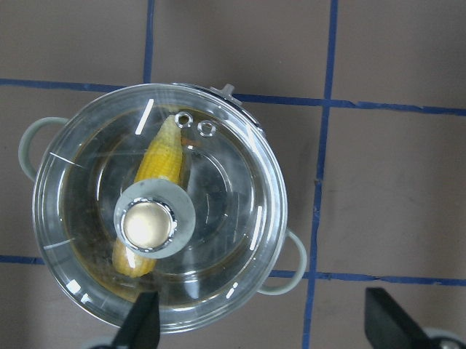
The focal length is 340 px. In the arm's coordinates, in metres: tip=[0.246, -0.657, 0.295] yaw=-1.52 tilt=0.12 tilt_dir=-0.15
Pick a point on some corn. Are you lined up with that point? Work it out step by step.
Corn: pixel (162, 158)
Going straight down, the gripper lands at: (241, 224)
Error right in the image: about -0.083 m
Error up in the image: about 0.078 m
Image right, in the arm's axes = (cos(yaw), sin(yaw)) = (cos(-1.52), sin(-1.52)) = (0.051, -0.999)
Image up, in the arm's axes = (-sin(yaw), cos(yaw)) = (0.999, 0.051)
Move = error right * image right + error up * image up = -0.083 * (0.051, -0.999) + 0.078 * (0.999, 0.051) = (0.074, 0.087) m
Target = tip + move = (0.246, -0.657) + (0.074, 0.087) = (0.320, -0.570) m
Distance to move = sqrt(0.074^2 + 0.087^2) = 0.114 m
Lined up (within 0.02 m)? 0.114 >= 0.02, so no
